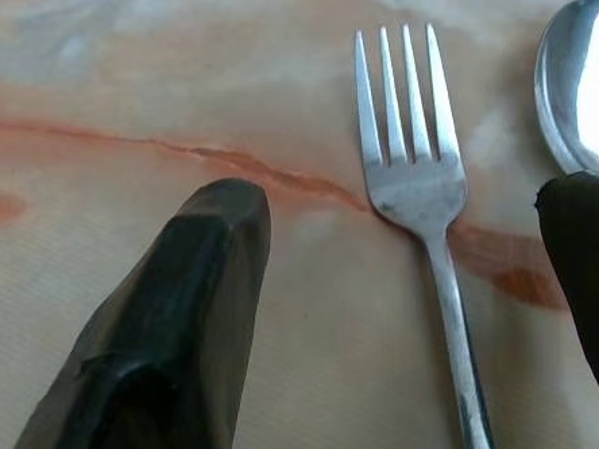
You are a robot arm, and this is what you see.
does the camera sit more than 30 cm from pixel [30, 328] no
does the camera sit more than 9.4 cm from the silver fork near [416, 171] yes
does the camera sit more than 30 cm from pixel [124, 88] no
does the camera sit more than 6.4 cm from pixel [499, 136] yes
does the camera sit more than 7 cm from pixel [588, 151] yes
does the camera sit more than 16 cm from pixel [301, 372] no
